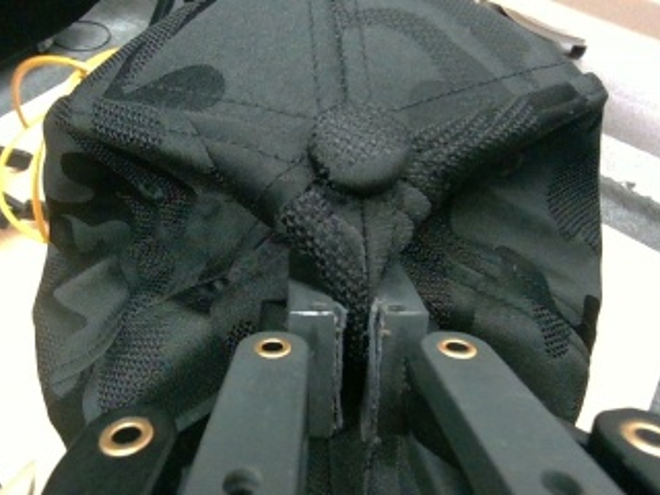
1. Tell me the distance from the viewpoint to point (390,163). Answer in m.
About 0.080 m.
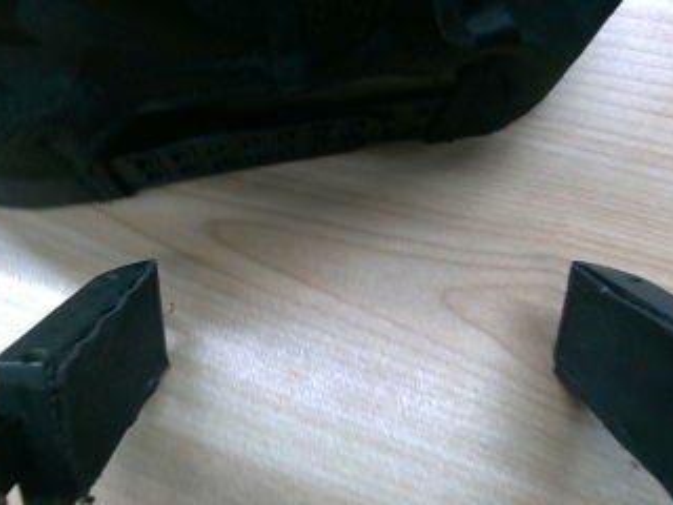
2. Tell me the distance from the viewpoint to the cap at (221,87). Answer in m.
About 0.086 m.
